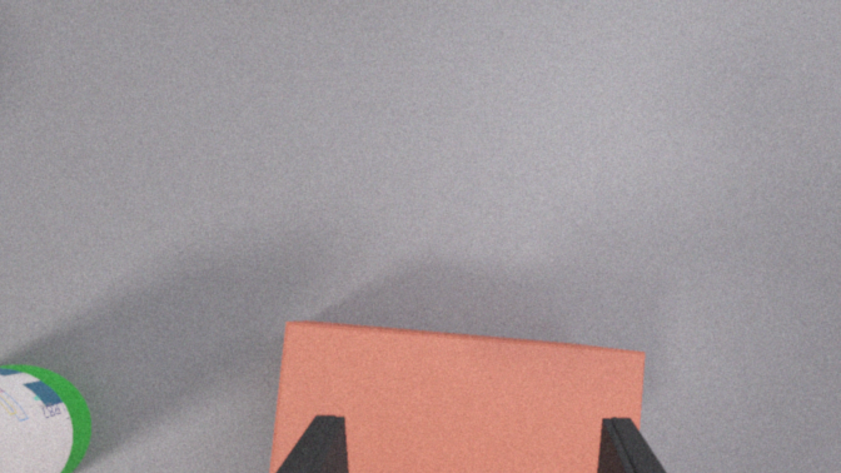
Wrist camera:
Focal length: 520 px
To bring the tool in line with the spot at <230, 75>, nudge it left.
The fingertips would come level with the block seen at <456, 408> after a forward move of 7.0 cm.
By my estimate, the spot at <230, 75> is 23.4 cm from the camera.
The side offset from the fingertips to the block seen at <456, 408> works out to 0.7 cm left.
